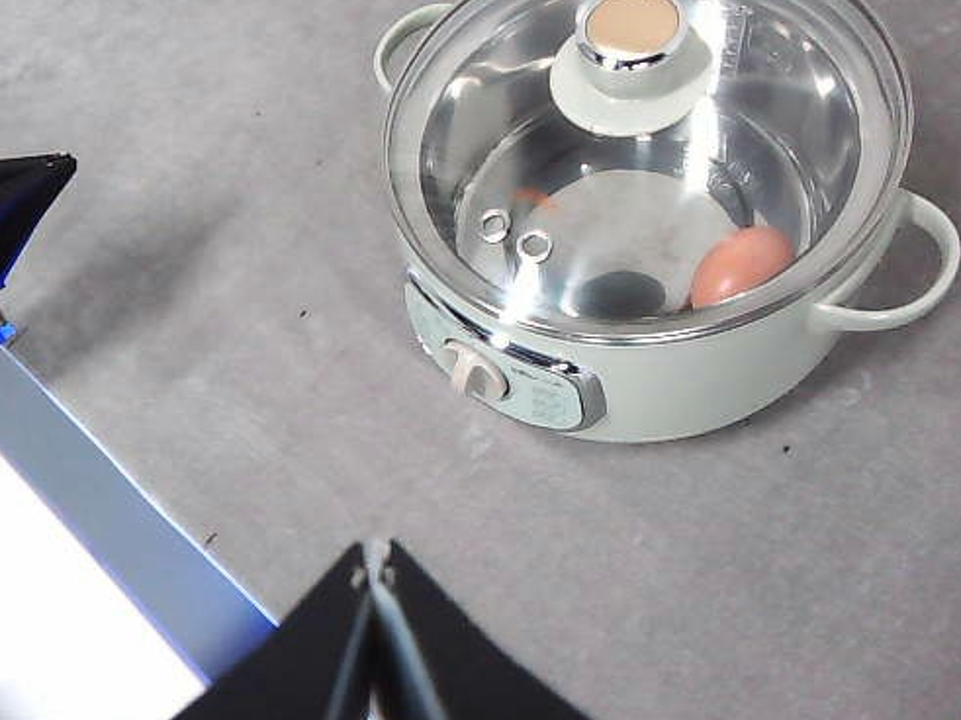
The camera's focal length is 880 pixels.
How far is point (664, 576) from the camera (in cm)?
46.3
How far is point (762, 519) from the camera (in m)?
0.464
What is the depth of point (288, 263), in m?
0.602
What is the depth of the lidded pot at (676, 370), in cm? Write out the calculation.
Physical size: about 23.5 cm
Edge pixels: (406, 261), (913, 99)
Size in pixels = sqrt((913 - 406)^2 + (261 - 99)^2) = 532 px
Distance = focal length * physical size / size in pixels = 880 * 23.5 / 532 = 38.9 cm
